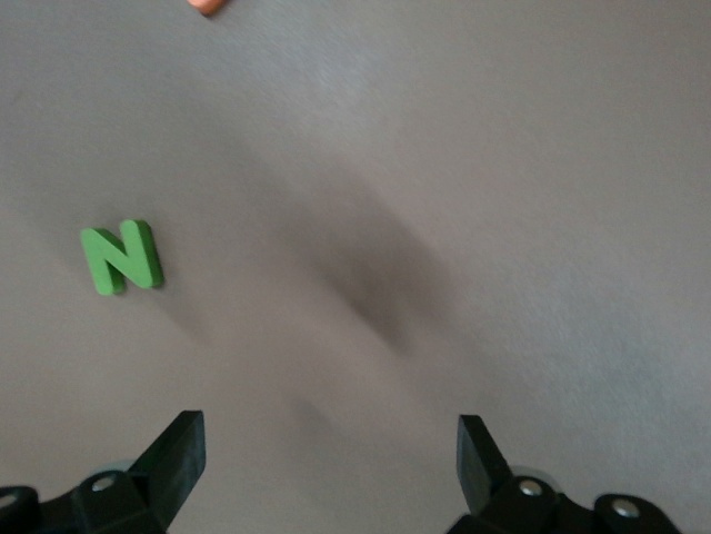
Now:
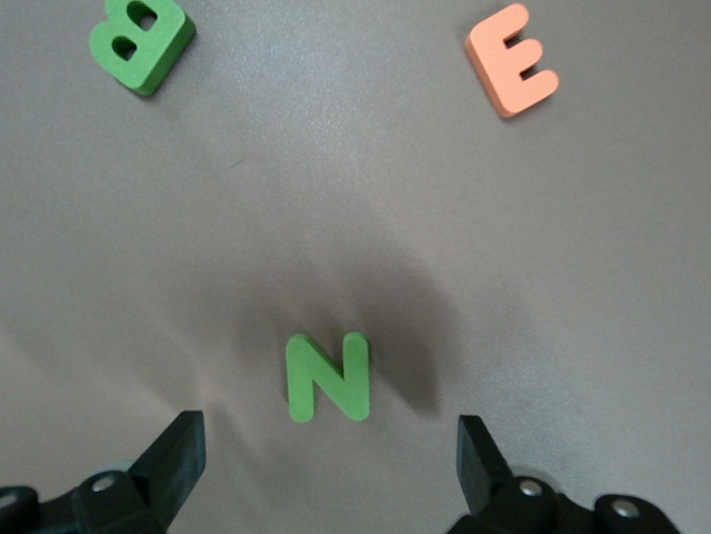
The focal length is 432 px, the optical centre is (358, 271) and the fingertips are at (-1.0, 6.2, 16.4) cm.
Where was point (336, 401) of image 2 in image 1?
[125, 274]
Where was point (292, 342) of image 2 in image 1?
[84, 232]
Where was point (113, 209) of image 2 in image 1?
out of view
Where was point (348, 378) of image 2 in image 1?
[130, 255]
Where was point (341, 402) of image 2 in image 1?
[130, 274]
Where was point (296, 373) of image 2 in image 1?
[91, 255]
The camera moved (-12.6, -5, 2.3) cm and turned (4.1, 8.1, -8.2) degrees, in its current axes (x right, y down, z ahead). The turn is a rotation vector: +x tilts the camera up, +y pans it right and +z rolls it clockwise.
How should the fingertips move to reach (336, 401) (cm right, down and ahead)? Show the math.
Same point in image 1: (125, 274)
Lens distortion: small
Without the rotation = (125, 274) rotated by (-4.1, -8.1, 8.2) degrees = (39, 266)
Shift in x = 39 − 336 = -297 px
Pixels from centre = 39 − 358 = -319 px
Depth = (focal length × move right − pixels from centre × move ahead) / shift = (432 × (-12.6) − (-319) × 2.3) / (-297) = (-5443.2 − (-733.7)) / (-297) = -4709.5 / (-297) = 15.9 cm
Right of the camera = (x − centre x) × depth / focal length = (336 − 358) × 15.9 / 432 = -0.8 cm
Down from the camera = (y − centre y) × depth / focal length = (401 − 271) × 15.9 / 432 = 4.8 cm
From the fingertips = (right, down, depth) − fingertips = (-0.8, 4.8, 15.9) − (-1.0, 6.2, 16.4) = (0.2, -1.4, -0.5) cm
Would closing now pinch that exact spot? maybe
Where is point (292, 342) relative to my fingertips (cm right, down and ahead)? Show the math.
Same point in image 1: (84, 232)
Lens distortion: small
Without the rotation = (84, 232) rotated by (-4.1, -8.1, 8.2) degrees = (-1, 213)
Shift in x = -1 − 292 = -293 px
Pixels from centre = -1 − 358 = -359 px
Depth = (focal length × move right − pixels from centre × move ahead) / shift = (432 × (-12.6) − (-359) × 2.3) / (-293) = (-5443.2 − (-825.7)) / (-293) = -4617.5 / (-293) = 15.8 cm
Right of the camera = (x − centre x) × depth / focal length = (292 − 358) × 15.8 / 432 = -2.4 cm
Down from the camera = (y − centre y) × depth / focal length = (342 − 271) × 15.8 / 432 = 2.6 cm
From the fingertips = (right, down, depth) − fingertips = (-2.4, 2.6, 15.8) − (-1.0, 6.2, 16.4) = (-1.4, -3.6, -0.6) cm
Would closing now pinch that exact spot? no
